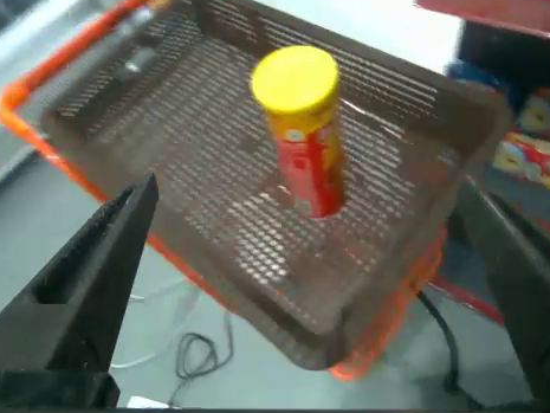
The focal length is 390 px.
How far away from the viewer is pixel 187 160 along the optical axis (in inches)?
22.87

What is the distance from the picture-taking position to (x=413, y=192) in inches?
19.19

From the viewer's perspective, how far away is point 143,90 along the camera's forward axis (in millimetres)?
645

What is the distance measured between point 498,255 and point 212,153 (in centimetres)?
50.6

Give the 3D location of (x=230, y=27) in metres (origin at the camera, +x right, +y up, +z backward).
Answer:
(-0.073, 0.292, -0.637)

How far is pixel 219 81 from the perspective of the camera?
24.68 inches

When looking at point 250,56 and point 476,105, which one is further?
point 250,56

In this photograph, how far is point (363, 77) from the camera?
535mm

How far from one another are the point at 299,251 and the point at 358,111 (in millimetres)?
220

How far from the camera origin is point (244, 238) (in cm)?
51.2

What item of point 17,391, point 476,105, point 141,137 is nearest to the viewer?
point 17,391

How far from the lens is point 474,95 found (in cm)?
44.2

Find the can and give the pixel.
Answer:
(301, 128)

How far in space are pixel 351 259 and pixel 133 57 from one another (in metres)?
0.455

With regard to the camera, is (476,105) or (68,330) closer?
(68,330)

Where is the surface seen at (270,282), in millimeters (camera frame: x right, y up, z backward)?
(-5, -93, -478)

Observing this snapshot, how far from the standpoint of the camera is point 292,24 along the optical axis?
55.3 cm

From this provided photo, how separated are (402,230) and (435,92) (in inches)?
6.78
